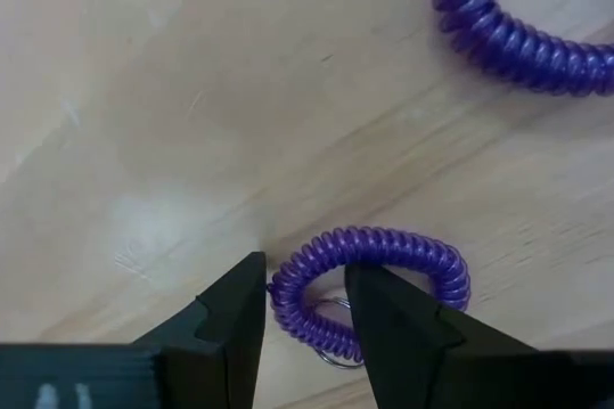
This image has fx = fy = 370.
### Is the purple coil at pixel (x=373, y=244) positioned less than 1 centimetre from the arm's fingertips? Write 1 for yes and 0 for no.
0

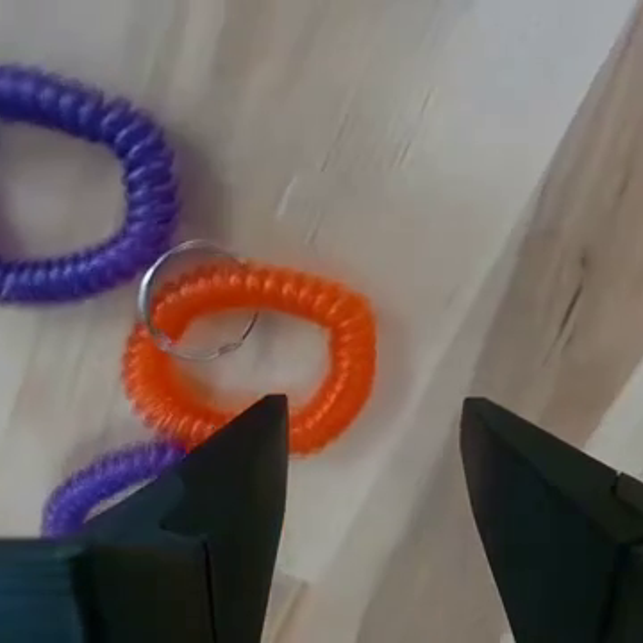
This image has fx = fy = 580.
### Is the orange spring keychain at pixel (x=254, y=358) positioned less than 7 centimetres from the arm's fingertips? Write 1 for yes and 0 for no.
1

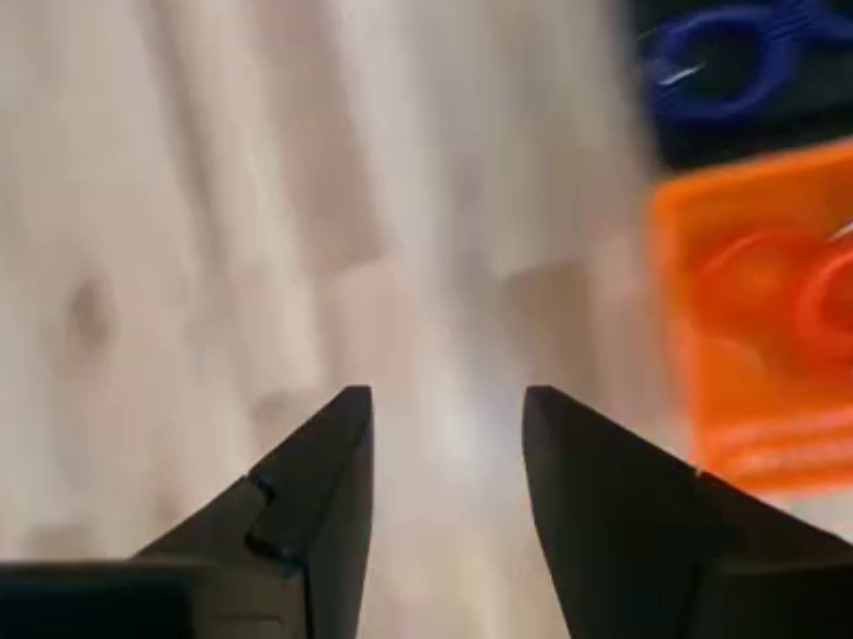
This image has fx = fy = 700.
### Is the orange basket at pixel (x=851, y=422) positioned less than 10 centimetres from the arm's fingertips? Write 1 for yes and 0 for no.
0

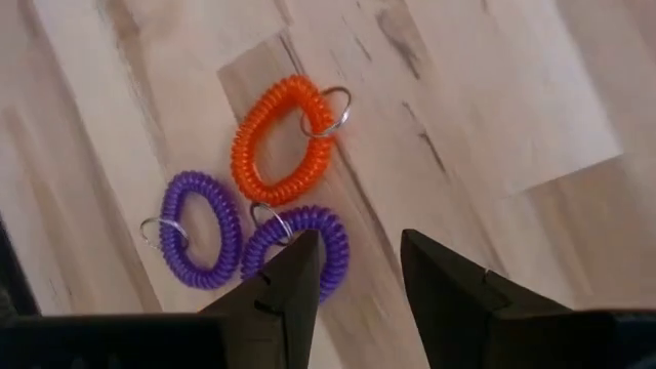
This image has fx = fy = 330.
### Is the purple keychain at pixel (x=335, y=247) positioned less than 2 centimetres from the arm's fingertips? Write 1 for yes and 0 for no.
0

